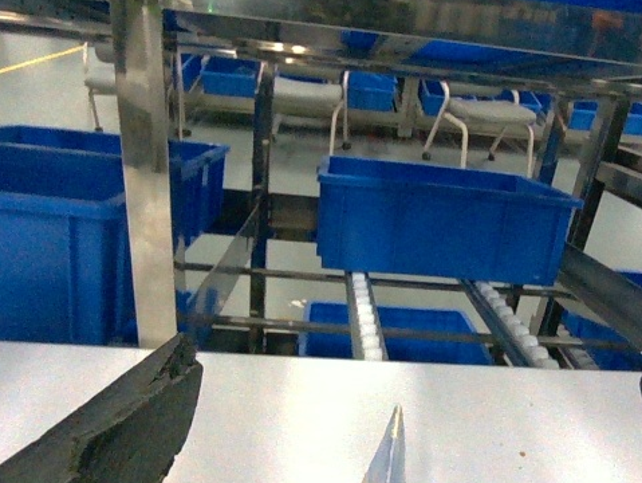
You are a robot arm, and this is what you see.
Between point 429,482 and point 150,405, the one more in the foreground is point 150,405.
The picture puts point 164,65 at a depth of 17.0 inches.
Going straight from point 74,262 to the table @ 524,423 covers 18.9 inches.
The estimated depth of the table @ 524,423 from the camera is 18.7 inches.
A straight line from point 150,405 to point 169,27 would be 16.5 inches long.
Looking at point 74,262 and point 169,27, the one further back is point 74,262.
